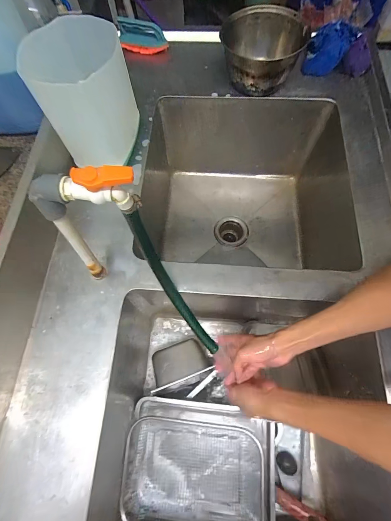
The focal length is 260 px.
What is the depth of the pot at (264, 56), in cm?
62.3
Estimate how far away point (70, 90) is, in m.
0.424
